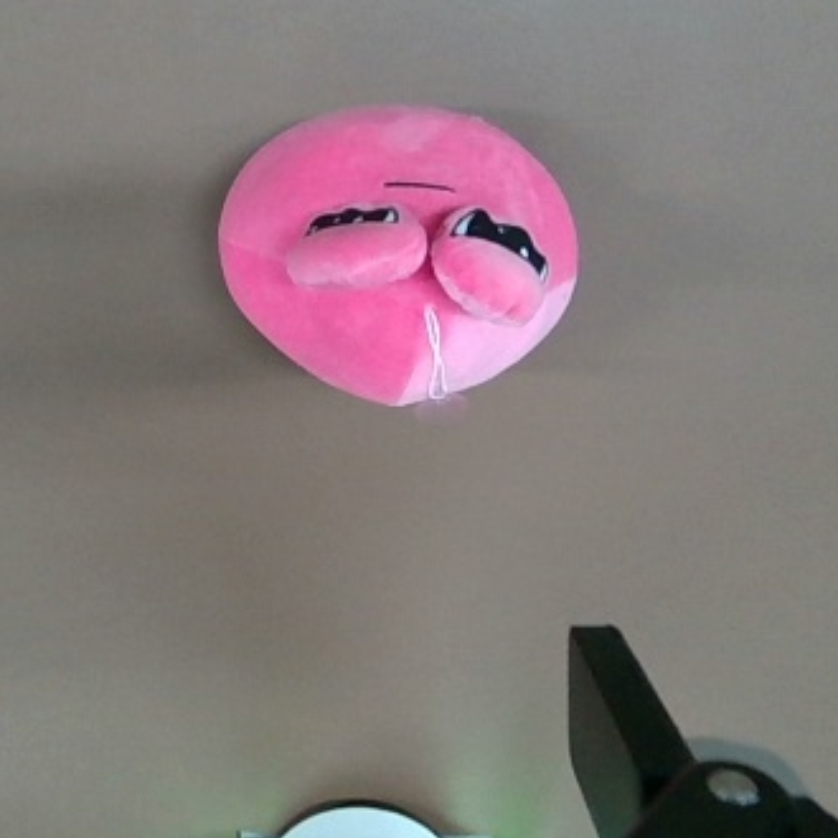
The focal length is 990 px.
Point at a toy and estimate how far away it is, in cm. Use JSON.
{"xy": [397, 239], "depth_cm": 41.6}
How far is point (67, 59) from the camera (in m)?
0.580
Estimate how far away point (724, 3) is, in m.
0.554
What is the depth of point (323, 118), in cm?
52.2
